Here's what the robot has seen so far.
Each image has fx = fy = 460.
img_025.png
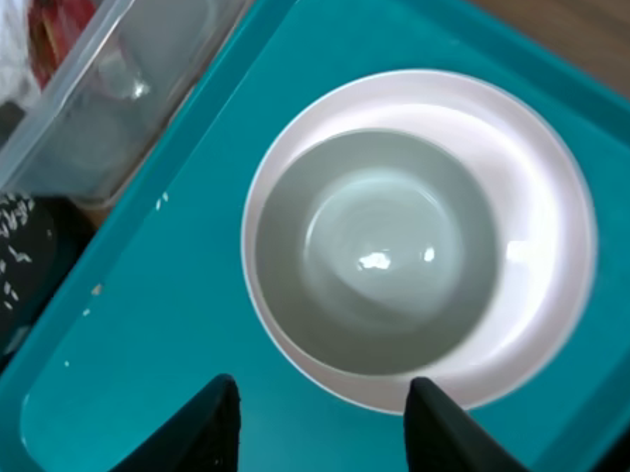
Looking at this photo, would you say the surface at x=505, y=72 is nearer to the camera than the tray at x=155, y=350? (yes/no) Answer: yes
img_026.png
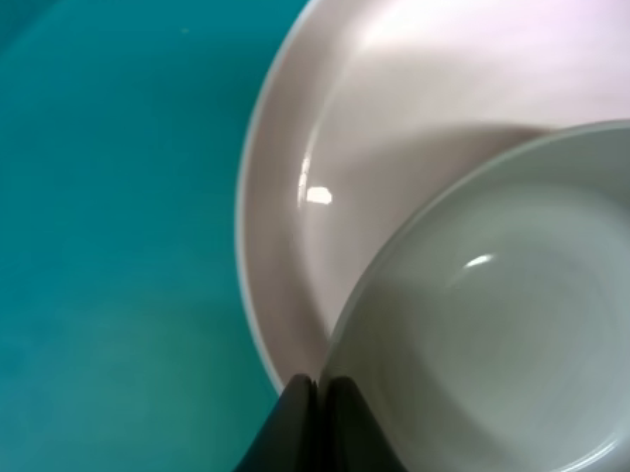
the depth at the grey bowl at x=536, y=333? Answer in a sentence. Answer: The distance from the camera to the grey bowl at x=536, y=333 is 132mm.
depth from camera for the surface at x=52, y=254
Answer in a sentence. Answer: From where the picture was taken, the surface at x=52, y=254 is about 146mm away.
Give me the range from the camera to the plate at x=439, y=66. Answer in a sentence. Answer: Along the camera's viewing axis, the plate at x=439, y=66 is 130mm out.
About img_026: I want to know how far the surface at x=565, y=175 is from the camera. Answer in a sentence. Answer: The depth at the surface at x=565, y=175 is 116mm.
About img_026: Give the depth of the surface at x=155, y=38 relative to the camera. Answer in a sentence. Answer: The surface at x=155, y=38 has a depth from the camera of 135mm.
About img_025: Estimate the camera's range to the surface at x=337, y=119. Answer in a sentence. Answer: From where the picture was taken, the surface at x=337, y=119 is about 270mm away.
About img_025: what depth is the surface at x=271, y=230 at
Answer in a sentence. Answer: Seen from the camera, the surface at x=271, y=230 lies at a depth of 270mm.
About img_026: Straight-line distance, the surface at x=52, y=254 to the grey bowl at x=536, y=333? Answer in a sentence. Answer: The segment joining the surface at x=52, y=254 and the grey bowl at x=536, y=333 has a length of 150mm.
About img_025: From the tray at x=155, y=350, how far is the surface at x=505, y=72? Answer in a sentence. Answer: As the crow flies, the tray at x=155, y=350 to the surface at x=505, y=72 is 274mm.
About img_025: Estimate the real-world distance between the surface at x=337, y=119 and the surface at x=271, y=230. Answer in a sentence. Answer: The actual distance between the surface at x=337, y=119 and the surface at x=271, y=230 is close to 77mm.
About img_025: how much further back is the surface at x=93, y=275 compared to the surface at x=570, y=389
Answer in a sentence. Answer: Depth-wise, the surface at x=93, y=275 exceeds the surface at x=570, y=389 by 56mm.
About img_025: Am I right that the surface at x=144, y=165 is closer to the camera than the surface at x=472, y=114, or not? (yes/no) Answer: no
